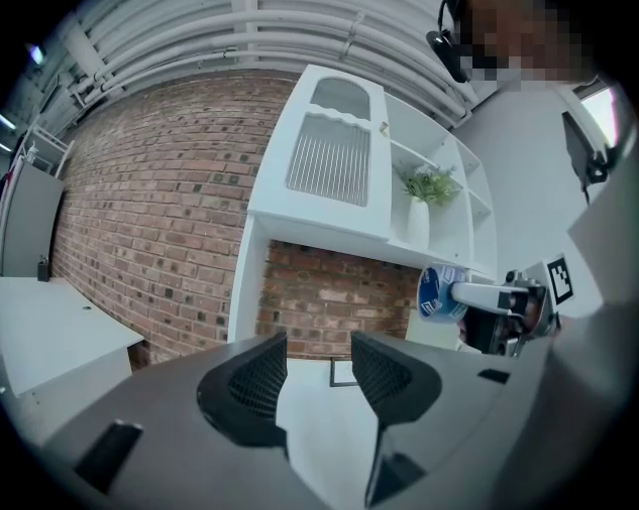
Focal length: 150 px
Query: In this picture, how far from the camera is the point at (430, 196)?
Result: 16.4 in
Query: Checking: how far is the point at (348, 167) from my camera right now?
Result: 12.6 in
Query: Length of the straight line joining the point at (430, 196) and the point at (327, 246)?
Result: 15.1 in
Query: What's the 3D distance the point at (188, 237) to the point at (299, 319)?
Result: 22.7 in
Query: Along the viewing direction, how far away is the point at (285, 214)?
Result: 11.0 in
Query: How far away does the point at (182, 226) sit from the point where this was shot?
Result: 20.3 in
